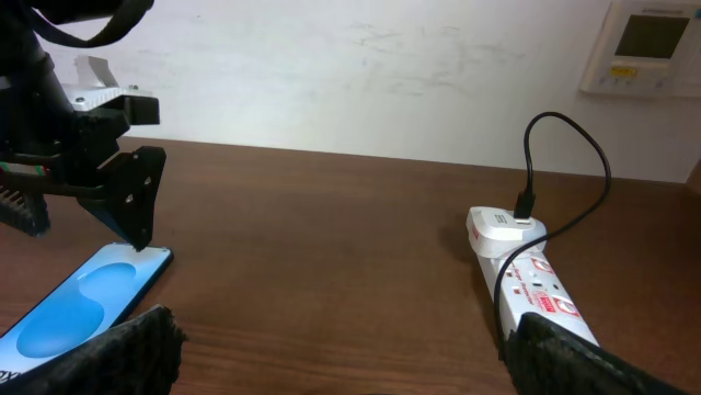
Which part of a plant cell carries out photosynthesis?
The chloroplast

From this vantage point, how far off is the spot at (646, 44)? Give it in centimeters.
51.2 cm

Which of the white adapter at (498, 228) and point (249, 27) is the camera farther from?
point (249, 27)

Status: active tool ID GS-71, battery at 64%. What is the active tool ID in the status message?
GS-71

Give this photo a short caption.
Robot workspace on a brown tabletop

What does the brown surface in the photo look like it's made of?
Wood

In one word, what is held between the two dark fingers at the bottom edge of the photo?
Nothing

